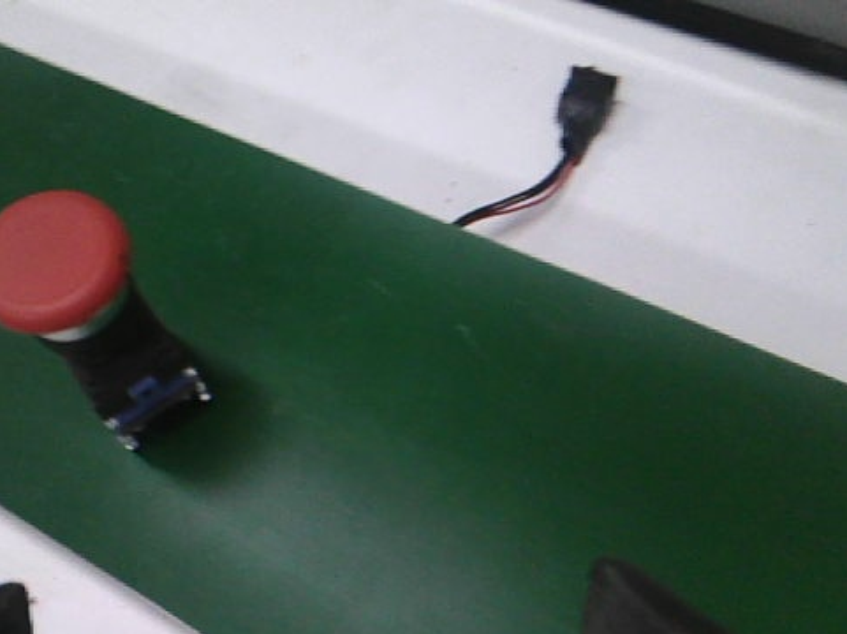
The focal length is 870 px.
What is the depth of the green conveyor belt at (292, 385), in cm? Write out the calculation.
Physical size ≈ 14.6 cm
Opposite edges: (194, 626), (370, 195)
Size in pixels = √((370 - 194)² + (626 - 195)²) = 466 px
Distance from the camera = focal length · physical size / size in pixels = 870 · 14.6 / 466 = 27.3 cm
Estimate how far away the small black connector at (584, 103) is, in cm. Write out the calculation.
Physical size ≈ 3.7 cm
Opposite edges: (566, 153), (597, 71)
Size in pixels = √((597 - 566)² + (153 - 71)²) = 88 px
Distance from the camera = focal length · physical size / size in pixels = 870 · 3.7 / 88 = 36.6 cm
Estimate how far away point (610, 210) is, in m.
0.349
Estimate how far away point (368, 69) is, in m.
0.397
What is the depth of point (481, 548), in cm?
23.3
